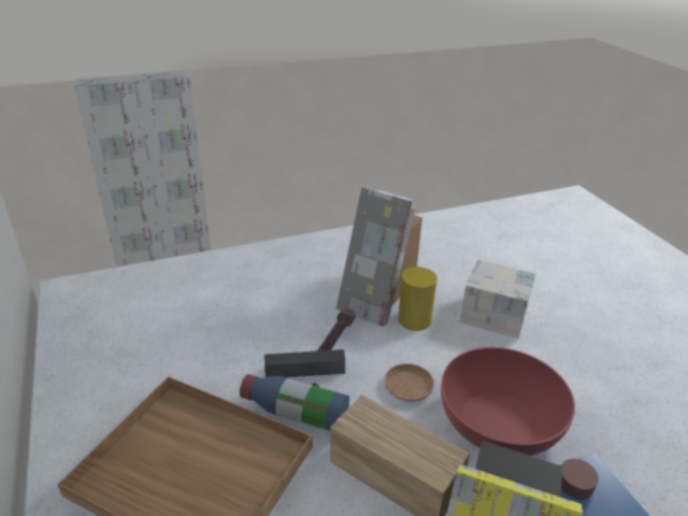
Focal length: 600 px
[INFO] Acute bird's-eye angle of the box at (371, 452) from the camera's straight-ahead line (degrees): 55 degrees
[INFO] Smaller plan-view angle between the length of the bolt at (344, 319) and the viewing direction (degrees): 22 degrees
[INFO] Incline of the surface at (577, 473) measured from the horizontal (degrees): 0 degrees
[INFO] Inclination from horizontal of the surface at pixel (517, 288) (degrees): 0 degrees
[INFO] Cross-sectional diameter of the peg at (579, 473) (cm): 4 cm
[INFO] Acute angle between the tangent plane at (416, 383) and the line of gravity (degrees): 90 degrees
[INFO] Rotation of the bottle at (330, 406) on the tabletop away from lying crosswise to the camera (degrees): 19 degrees
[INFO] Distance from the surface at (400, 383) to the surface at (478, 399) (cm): 10 cm
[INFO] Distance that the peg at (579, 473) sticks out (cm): 2 cm
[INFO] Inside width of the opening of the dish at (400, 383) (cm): 6 cm
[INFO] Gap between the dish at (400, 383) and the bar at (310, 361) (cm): 5 cm
